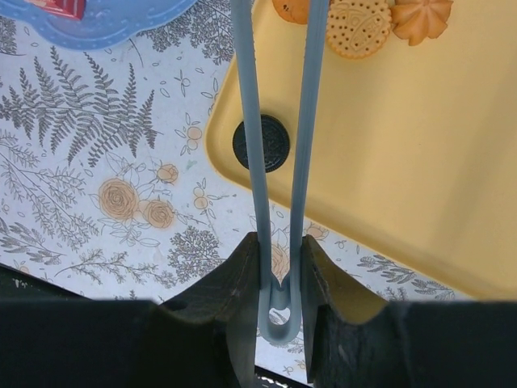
Rotate the picture 90 degrees anticlockwise: which edge, top or bottom, is the top plate near (116, 18) now closer to?
Answer: bottom
Hit the top plate near (116, 18) from its right side, as seen in the image: would it move toward the picture's middle?
Answer: no
